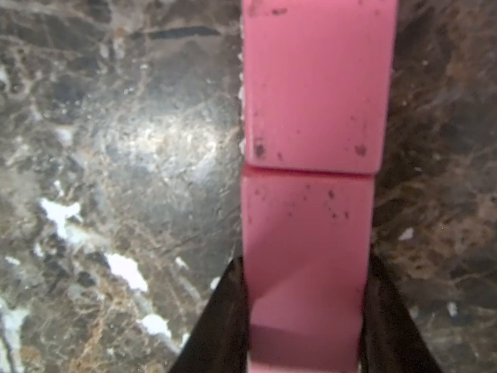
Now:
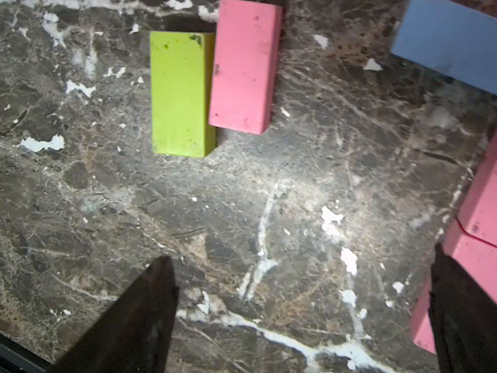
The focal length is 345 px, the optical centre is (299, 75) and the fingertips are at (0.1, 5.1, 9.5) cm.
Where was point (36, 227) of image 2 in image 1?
out of view
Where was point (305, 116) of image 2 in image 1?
out of view
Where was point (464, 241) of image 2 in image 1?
[249, 189]
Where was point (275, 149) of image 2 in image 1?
out of view
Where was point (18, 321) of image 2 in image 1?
out of view
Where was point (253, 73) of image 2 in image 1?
out of view
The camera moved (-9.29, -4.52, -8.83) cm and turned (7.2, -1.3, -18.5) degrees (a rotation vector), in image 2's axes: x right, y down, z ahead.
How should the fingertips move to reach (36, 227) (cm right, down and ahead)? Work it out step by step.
Same point in image 1: out of view, so can't triangulate
Depth ≈ 21.9 cm
Right of the camera ≈ -16.8 cm
Down from the camera ≈ 9.0 cm
Offset = (right, down, depth) - fingertips = (-16.8, 9.0, 21.9) - (0.1, 5.1, 9.5) = (-16.9, 3.9, 12.4) cm
Between the fingers? no
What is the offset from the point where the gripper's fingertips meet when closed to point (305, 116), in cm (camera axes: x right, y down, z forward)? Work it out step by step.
Same point in image 1: out of view, so can't triangulate
Depth ≈ 18.0 cm
Right of the camera = (x - centre x) · depth / focal length = (305 - 299) · 18.0 / 345 = 0.3 cm
Down from the camera = (y - centre y) · depth / focal length = (116 - 75) · 18.0 / 345 = 2.1 cm
Offset = (right, down, depth) - fingertips = (0.3, 2.1, 18.0) - (0.1, 5.1, 9.5) = (0.2, -3.0, 8.5) cm
Between the fingers? no
